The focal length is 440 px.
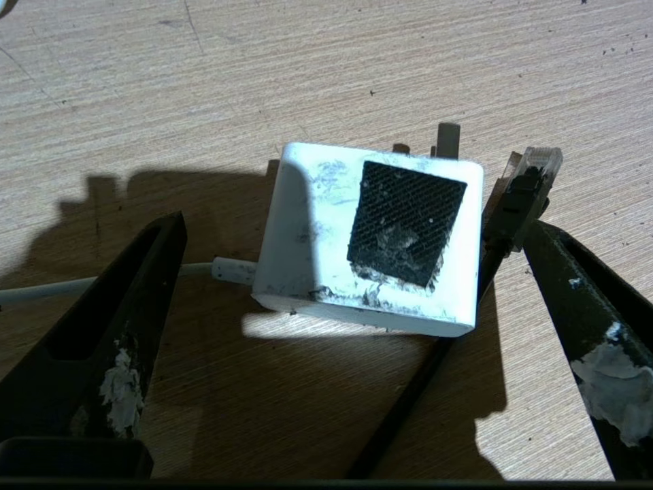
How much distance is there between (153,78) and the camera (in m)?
0.144

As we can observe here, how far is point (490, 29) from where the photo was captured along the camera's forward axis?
0.176m

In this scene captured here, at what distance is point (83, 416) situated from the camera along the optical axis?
0.225 ft

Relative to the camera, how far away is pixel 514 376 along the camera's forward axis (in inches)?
5.96

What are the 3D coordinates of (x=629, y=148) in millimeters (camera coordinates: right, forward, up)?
(121, 178, 39)

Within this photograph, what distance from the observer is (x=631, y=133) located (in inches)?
7.04

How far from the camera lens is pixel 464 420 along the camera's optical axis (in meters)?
0.144

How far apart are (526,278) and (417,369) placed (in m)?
0.055

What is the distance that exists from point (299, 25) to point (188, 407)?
133mm

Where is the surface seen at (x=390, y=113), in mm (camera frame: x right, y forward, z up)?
(23, 156, 46)

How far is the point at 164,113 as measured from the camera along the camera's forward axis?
0.141 metres

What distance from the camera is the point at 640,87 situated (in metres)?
0.184

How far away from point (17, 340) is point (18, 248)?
26 millimetres

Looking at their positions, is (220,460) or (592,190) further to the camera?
(592,190)

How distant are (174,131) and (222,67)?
0.094 ft

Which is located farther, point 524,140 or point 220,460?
point 524,140

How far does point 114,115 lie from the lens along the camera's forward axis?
13.8cm

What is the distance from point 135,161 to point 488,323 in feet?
0.420

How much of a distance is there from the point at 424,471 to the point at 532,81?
0.148m

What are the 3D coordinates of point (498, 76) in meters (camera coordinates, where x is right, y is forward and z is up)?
(0.066, 0.171, 0.065)
